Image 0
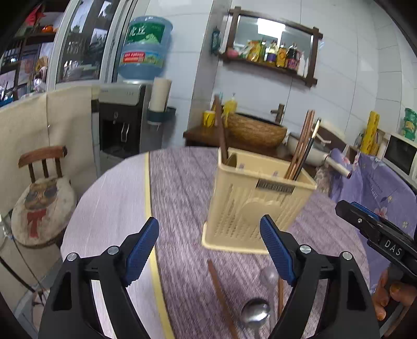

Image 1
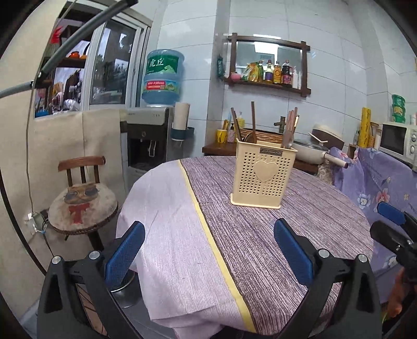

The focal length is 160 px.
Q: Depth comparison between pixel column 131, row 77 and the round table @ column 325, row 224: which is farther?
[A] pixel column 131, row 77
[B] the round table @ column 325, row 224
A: A
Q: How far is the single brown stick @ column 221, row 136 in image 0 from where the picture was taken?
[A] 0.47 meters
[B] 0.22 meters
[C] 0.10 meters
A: B
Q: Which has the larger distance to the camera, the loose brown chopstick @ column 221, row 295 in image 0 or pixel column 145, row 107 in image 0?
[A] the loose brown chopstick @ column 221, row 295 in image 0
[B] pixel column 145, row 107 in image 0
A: B
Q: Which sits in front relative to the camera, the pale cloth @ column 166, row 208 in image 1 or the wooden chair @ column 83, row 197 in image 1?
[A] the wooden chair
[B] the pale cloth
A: B
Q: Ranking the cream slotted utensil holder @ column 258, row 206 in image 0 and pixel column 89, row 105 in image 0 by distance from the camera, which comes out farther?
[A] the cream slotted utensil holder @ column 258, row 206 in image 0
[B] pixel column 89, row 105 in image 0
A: B
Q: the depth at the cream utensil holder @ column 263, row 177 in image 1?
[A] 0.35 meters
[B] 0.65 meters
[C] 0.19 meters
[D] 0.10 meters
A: A
